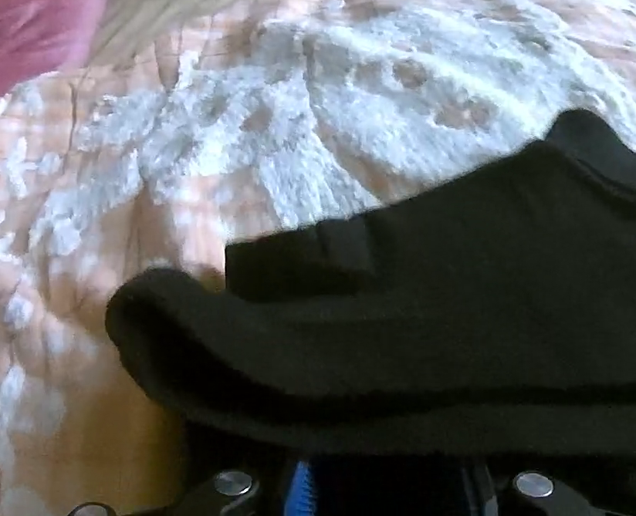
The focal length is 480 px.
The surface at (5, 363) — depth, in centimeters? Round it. 18 centimeters
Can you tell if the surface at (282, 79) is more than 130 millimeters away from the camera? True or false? true
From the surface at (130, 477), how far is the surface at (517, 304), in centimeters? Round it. 14 centimeters
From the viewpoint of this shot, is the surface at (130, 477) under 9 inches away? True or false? true
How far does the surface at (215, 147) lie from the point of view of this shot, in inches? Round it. 10 inches
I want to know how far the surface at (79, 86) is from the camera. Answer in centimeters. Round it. 31 centimeters
